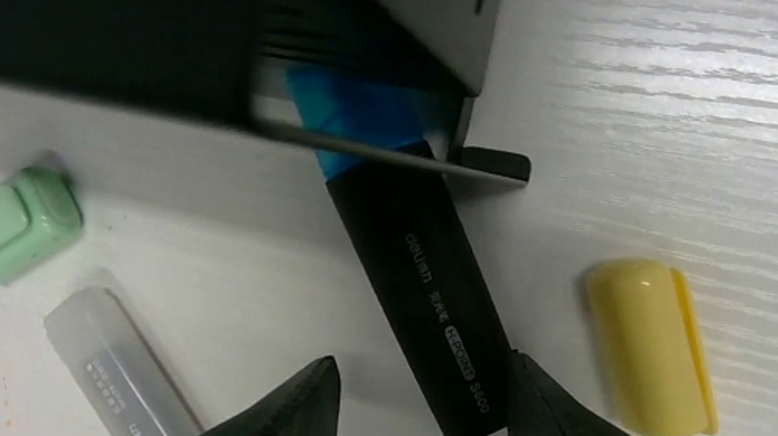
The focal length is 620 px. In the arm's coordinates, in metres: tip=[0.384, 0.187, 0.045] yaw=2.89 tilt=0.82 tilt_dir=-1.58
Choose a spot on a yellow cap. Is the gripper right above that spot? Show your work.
Yellow cap: at (642, 297)
Going straight down, the gripper lands at: (421, 369)
Gap right in the picture ≈ 0.051 m
Gap up in the picture ≈ 0.018 m
Picture right, in the arm's axes = (cos(yaw), sin(yaw)) = (cos(2.89), sin(2.89)) = (-0.969, 0.249)
Picture up, in the arm's axes = (-sin(yaw), cos(yaw)) = (-0.249, -0.969)
Move = gap right * picture right + gap up * picture up = 0.051 * (-0.969, 0.249) + 0.018 * (-0.249, -0.969) = (-0.054, -0.005) m
New position = tip + move = (0.384, 0.187) + (-0.054, -0.005) = (0.330, 0.182) m
Distance to move = sqrt((-0.054)^2 + (-0.005)^2) = 0.054 m
Lined up (within 0.02 m)? 0.054 >= 0.02, so no
